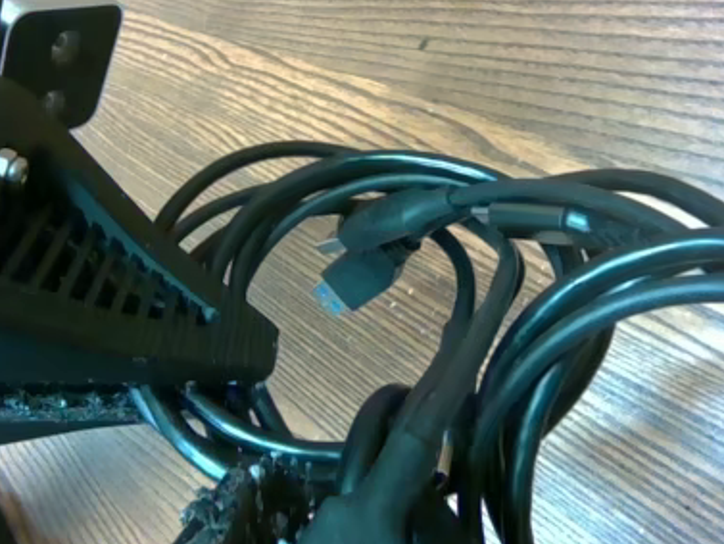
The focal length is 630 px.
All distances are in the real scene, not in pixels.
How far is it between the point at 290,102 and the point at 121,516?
0.261m

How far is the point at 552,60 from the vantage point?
27.2cm

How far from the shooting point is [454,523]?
0.240 feet

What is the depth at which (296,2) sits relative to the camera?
14.57 inches

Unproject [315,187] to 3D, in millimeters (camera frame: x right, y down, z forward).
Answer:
(-11, -20, 149)

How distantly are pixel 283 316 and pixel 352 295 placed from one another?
173mm

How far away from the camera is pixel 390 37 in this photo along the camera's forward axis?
32.5cm

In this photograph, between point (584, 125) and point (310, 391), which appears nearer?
point (584, 125)

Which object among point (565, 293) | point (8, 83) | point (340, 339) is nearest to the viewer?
point (565, 293)

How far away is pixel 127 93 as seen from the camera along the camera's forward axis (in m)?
0.452

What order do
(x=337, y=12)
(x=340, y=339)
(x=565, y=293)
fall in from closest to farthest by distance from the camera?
(x=565, y=293) → (x=340, y=339) → (x=337, y=12)

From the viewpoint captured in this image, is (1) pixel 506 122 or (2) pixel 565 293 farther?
(1) pixel 506 122

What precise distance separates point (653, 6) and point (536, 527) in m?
0.210

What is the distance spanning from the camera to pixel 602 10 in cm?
26.5

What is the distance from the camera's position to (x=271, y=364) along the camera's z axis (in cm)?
12.9

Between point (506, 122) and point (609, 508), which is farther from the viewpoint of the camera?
point (506, 122)

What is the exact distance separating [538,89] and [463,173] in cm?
15.8

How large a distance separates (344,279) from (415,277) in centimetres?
13.5

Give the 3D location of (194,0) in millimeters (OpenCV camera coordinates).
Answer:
(-117, -190, 429)

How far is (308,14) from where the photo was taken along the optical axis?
362 millimetres

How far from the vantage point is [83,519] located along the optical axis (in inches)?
14.97

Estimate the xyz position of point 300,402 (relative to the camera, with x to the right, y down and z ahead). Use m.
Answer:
(-0.031, 0.065, 0.308)
